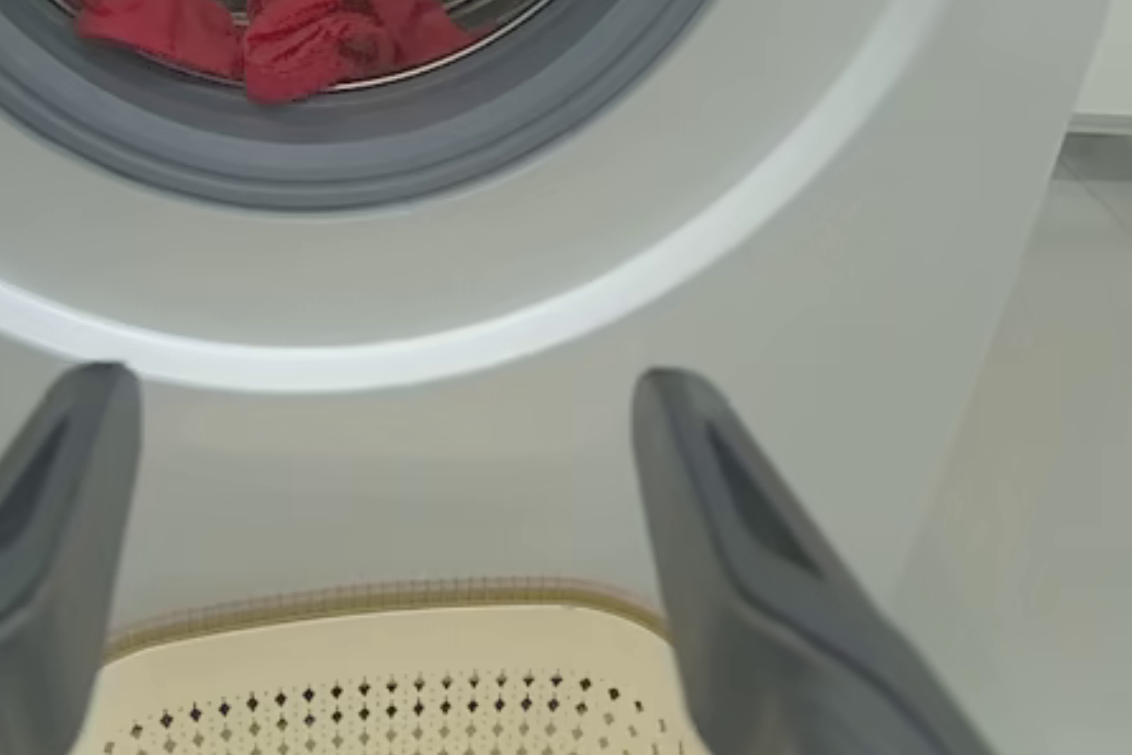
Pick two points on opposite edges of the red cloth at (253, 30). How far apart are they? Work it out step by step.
Actual span ~ 13.7 cm
Opposite edges: (107, 43), (447, 14)
Span in pixels = sqrt((447 - 107)**2 + (43 - 14)**2) = 341 px
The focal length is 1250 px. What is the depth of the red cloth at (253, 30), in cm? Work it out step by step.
Depth = focal length * actual span / span in pixels = 1250 * 13.7 / 341 = 50.2 cm
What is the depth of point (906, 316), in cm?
48.7
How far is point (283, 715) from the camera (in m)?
0.501
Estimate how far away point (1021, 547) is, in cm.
72.4
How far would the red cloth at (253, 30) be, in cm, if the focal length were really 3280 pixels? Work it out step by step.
Depth = focal length * actual span / span in pixels = 3280 * 13.7 / 341 = 131.8 cm
